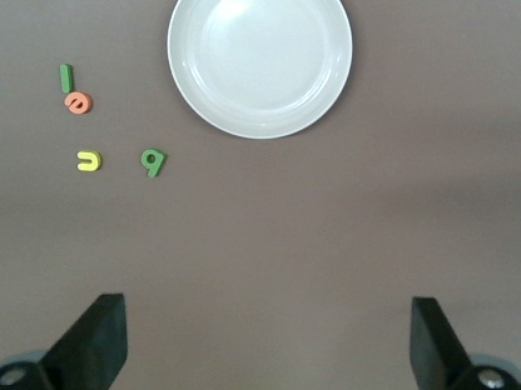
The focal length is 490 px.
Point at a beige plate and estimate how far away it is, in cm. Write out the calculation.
Pixel: (261, 46)
Endpoints: (167, 46), (352, 46)
Size in the image = 352 − 167 = 185 px
True size ≈ 19.9 cm
Depth = focal length × true size / size in the image = 490 × 19.9 / 185 = 52.7 cm
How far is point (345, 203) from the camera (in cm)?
58.5
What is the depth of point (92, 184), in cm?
58.3
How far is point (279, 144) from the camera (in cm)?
57.0
